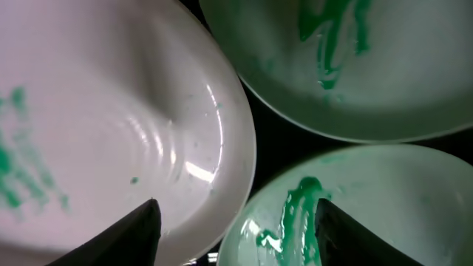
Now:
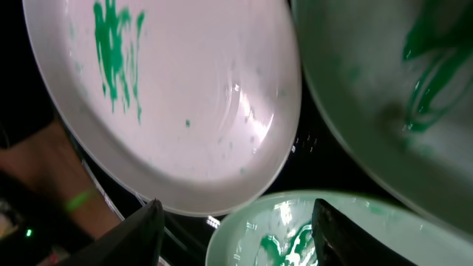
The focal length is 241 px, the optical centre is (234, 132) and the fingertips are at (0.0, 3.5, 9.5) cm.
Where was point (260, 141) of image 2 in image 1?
[219, 156]
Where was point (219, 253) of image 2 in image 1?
out of view
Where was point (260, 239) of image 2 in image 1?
[254, 240]
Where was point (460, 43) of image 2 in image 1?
[333, 16]
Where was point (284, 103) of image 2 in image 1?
[225, 111]
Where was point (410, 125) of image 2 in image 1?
[324, 86]
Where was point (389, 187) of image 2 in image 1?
[334, 136]
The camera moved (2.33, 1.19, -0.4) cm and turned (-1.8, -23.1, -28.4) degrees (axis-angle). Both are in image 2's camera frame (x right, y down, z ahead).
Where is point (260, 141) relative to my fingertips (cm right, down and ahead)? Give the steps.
Same point in image 1: (219, 156)
Lens distortion: small
Corrected for the turn = (219, 156) rotated by (1.8, 23.1, 28.4) degrees = (307, 164)
Parallax in x = 307 - 260 = 47 px
Pixels from centre = 307 - 234 = 73 px
Depth = (focal length * move right - pixels from centre * move ahead) / parallax = (241 * 2.33 - 73 * (-0.4)) / 47 = (561.53 - (-29.2)) / 47 = 590.73 / 47 = 12.6 cm
Right of the camera = (x - centre x) * depth / focal length = (260 - 234) * 12.6 / 241 = 1.4 cm
Down from the camera = (y - centre y) * depth / focal length = (141 - 132) * 12.6 / 241 = 0.5 cm
Offset = (right, down, depth) - fingertips = (1.4, 0.5, 12.6) - (0.0, 3.5, 9.5) = (1.4, -3.0, 3.1) cm
Would closing now pinch that exact spot? no
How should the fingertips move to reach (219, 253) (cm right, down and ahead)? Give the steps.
Same point in image 1: out of view, so can't triangulate
Depth by eye ~ 17.4 cm
Right of the camera ~ -1.1 cm
Down from the camera ~ 8.9 cm
Offset = (right, down, depth) - fingertips = (-1.1, 8.9, 17.4) - (0.0, 3.5, 9.5) = (-1.1, 5.4, 7.9) cm
Would closing now pinch that exact spot? no
